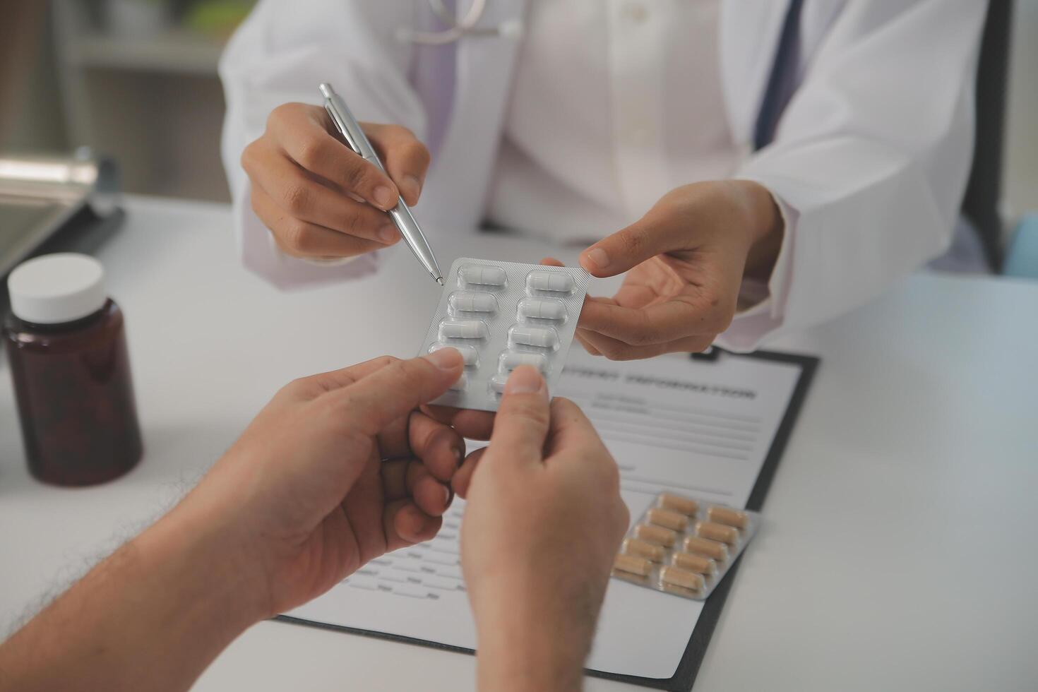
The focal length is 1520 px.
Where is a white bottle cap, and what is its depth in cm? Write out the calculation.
Location: (57, 289)
Endpoints: (10, 296), (104, 281)
Apparent size = √((104 - 10)² + (296 - 281)²) = 95 px
True size ≈ 5.0 cm
Depth = focal length × true size / apparent size = 1520 × 5.0 / 95 = 80.0 cm
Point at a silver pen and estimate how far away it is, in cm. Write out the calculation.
Location: (373, 157)
Endpoints: (323, 84), (441, 285)
Apparent size = √((441 - 323)² + (285 - 84)²) = 233 px
True size ≈ 12.9 cm
Depth = focal length × true size / apparent size = 1520 × 12.9 / 233 = 84.2 cm
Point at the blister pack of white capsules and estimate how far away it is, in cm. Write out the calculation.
Location: (503, 324)
Endpoints: (433, 400), (578, 267)
Apparent size = √((578 - 433)² + (400 - 267)²) = 197 px
True size ≈ 9.6 cm
Depth = focal length × true size / apparent size = 1520 × 9.6 / 197 = 74.1 cm
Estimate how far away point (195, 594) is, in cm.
67.0
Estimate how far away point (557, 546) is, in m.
0.644
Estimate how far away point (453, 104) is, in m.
1.128
